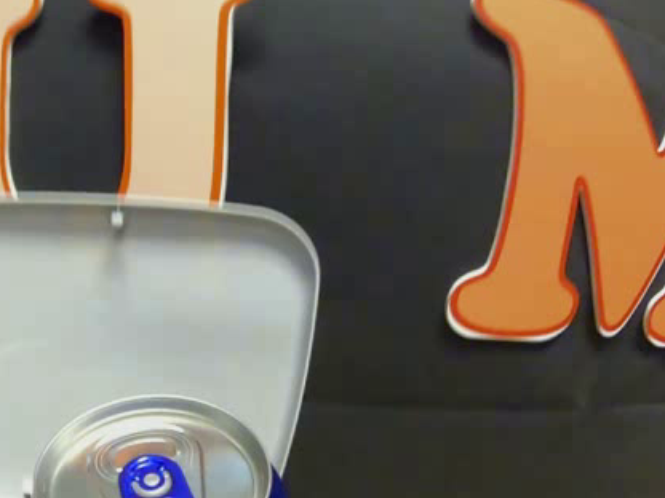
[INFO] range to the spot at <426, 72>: 34 cm
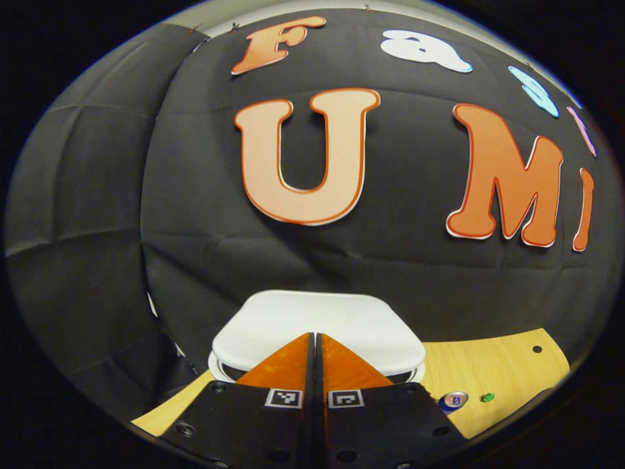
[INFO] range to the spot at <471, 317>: 41 cm
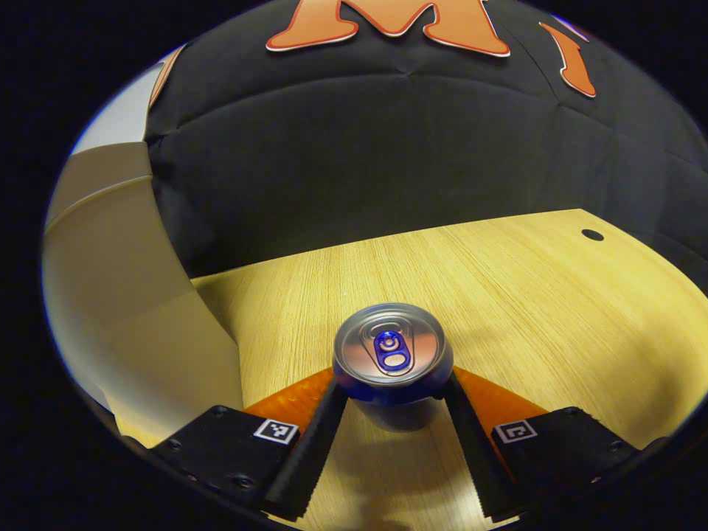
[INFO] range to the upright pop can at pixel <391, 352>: 10 cm
